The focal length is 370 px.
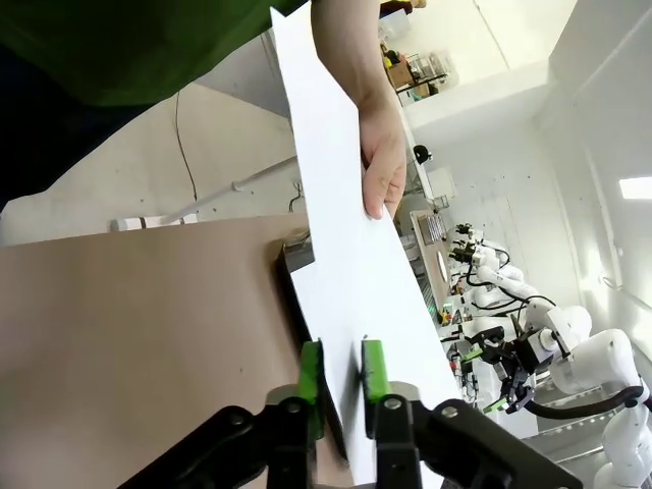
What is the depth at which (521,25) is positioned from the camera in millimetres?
3268

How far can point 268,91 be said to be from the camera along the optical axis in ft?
8.986

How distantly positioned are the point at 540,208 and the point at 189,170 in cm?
442.8

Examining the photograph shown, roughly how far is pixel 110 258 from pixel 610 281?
4.564m

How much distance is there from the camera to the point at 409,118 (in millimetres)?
3831

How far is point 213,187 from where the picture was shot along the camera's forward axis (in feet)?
5.929

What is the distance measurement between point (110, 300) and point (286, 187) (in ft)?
7.654

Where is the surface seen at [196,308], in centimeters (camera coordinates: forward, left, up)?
(36.5, 13.3, -6.1)

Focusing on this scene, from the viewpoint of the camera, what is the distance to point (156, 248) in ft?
1.114

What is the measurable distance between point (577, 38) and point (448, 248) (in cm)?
223.2

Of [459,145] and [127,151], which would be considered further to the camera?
[459,145]

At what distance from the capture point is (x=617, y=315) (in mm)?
3214

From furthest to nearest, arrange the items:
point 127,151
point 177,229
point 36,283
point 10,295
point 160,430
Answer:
point 127,151, point 177,229, point 160,430, point 36,283, point 10,295

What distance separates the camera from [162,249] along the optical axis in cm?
34.6

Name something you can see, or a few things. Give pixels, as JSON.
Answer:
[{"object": "sheet", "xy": [351, 255]}]

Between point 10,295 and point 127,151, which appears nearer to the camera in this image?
point 10,295

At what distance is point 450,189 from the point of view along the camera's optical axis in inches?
176.24

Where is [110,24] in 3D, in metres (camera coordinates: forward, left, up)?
(0.246, 0.191, 0.200)
